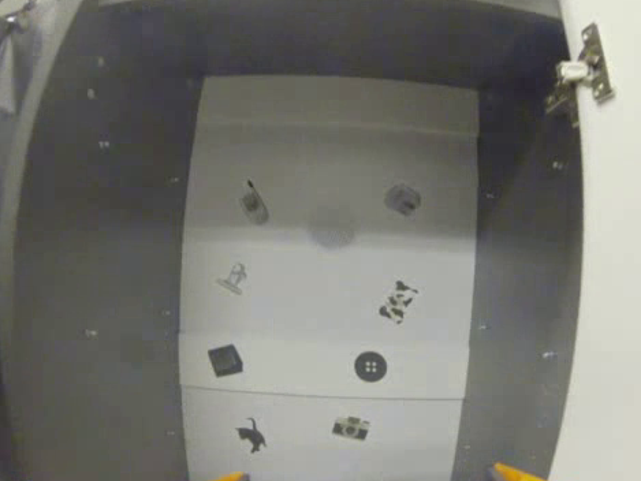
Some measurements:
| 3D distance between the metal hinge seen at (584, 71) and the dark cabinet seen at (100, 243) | 38.3 cm |
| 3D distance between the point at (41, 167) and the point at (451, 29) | 35.6 cm |
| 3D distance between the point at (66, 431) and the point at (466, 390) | 41.4 cm |
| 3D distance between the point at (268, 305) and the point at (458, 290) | 21.9 cm |
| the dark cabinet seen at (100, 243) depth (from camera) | 32.4 cm |
